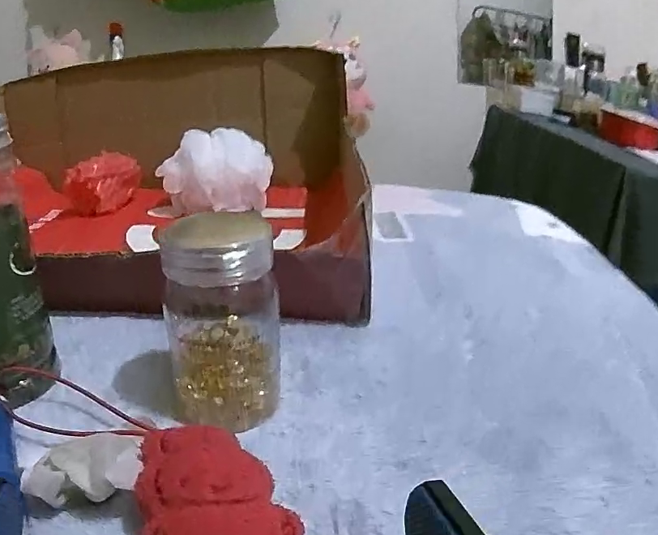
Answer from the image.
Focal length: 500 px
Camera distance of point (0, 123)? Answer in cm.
Approximately 15.9 centimeters.
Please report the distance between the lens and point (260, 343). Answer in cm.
Approximately 17.8 centimeters.
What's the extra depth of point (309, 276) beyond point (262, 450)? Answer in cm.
Approximately 6.8 centimeters.
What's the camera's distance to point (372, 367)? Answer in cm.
Approximately 22.8 centimeters.
